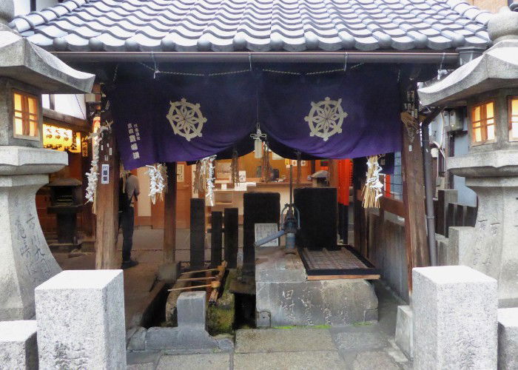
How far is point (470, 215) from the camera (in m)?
5.340
